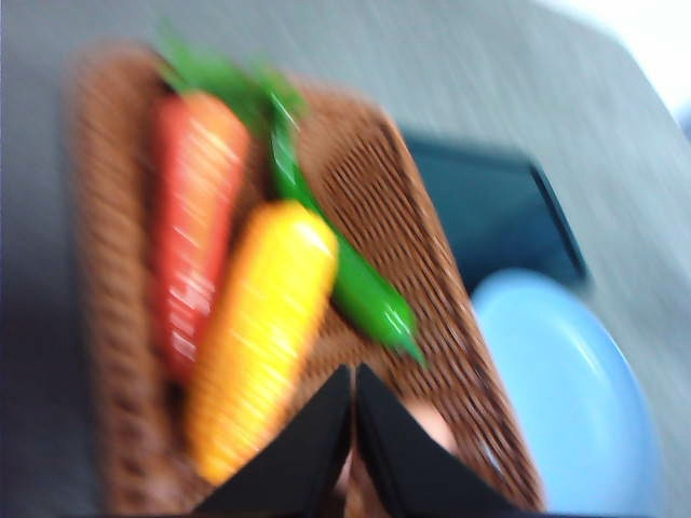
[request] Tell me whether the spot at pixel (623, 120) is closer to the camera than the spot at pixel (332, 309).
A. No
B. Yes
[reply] A
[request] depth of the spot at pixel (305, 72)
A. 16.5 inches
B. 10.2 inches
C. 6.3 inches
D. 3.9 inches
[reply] A
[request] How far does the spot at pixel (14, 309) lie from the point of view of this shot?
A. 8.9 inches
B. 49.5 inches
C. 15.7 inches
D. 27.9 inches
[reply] A
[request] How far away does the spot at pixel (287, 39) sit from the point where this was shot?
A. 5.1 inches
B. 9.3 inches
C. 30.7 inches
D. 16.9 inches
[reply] D
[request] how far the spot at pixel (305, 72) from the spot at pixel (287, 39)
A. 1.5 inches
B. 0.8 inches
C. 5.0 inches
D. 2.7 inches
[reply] A
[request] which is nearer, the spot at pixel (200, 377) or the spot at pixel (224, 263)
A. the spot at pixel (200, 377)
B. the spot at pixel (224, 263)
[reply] A
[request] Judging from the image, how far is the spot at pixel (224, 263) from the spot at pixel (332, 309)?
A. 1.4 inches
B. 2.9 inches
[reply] B
